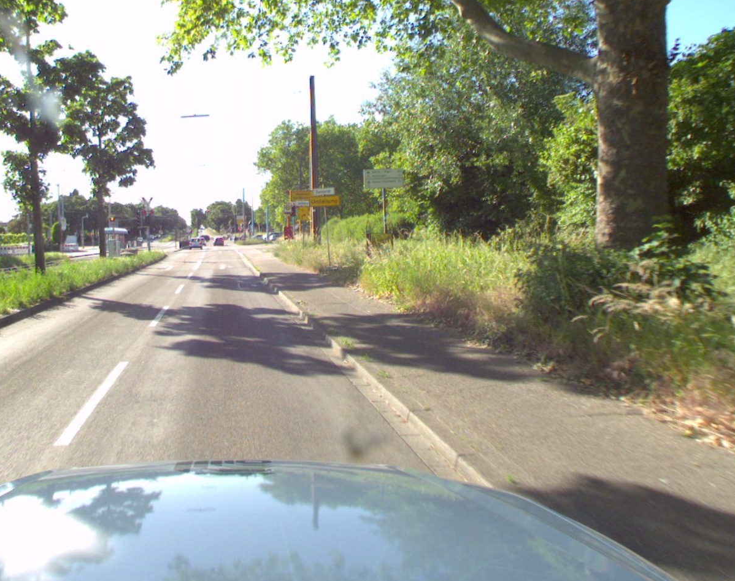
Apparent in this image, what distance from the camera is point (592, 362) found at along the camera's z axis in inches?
249

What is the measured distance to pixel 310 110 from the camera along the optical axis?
33.2m

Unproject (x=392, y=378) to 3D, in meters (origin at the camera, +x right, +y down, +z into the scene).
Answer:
(0.18, 0.86, 6.35)

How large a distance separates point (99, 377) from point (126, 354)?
1270mm

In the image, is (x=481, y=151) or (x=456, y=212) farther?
(x=456, y=212)

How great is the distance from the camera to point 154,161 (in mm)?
26778

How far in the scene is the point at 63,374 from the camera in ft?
20.9

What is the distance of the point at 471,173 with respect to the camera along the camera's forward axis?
24.7 metres

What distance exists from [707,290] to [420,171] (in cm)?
1620

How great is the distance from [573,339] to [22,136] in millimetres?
15976

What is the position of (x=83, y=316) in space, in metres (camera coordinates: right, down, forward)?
(-5.63, 0.57, 10.95)

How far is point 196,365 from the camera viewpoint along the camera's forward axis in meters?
7.01

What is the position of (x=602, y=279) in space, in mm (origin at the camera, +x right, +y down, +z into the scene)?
(2268, -143, 6916)

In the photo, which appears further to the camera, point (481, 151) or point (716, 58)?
point (481, 151)

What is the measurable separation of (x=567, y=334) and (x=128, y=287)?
1433 centimetres

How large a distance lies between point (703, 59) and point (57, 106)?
1584 centimetres

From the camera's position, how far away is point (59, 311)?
1189 centimetres

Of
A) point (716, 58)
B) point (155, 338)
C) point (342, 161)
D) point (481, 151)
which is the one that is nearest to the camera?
point (155, 338)

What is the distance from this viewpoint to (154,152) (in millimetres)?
25410

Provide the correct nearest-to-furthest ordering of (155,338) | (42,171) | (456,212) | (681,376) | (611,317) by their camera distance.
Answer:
(681,376)
(611,317)
(155,338)
(42,171)
(456,212)

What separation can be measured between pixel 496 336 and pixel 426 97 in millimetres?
17373

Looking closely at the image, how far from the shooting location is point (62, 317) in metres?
10.9

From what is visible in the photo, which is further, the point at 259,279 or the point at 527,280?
the point at 259,279
